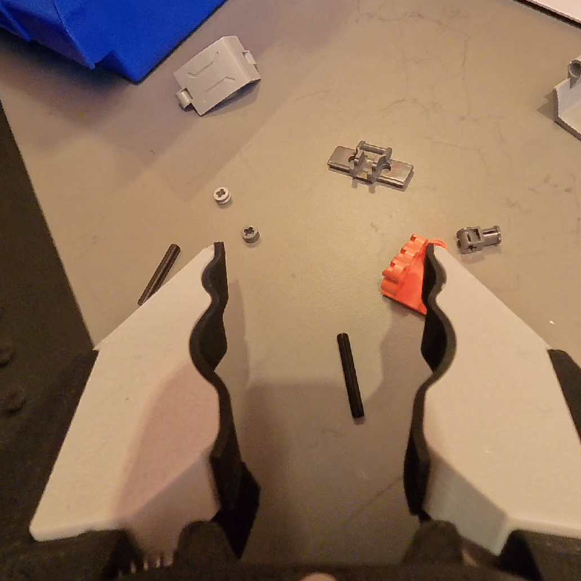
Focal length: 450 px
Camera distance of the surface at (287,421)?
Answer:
About 6.5 in
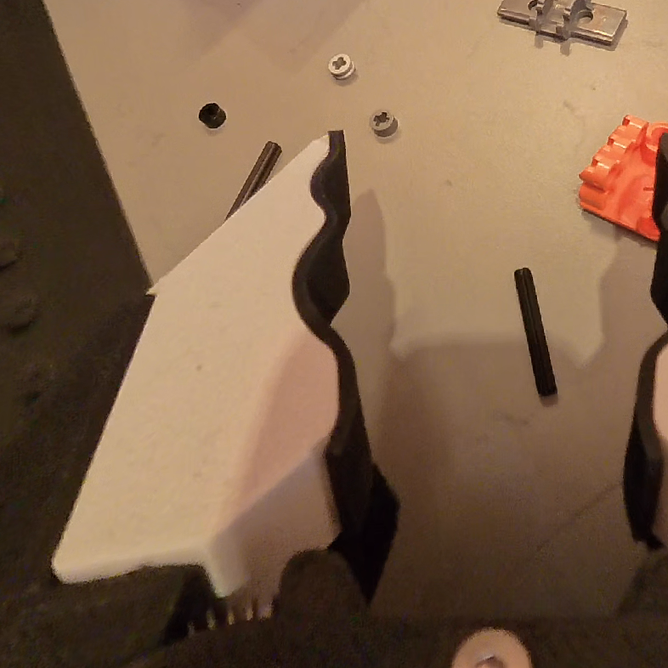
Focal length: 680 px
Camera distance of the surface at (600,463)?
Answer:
About 5.9 in
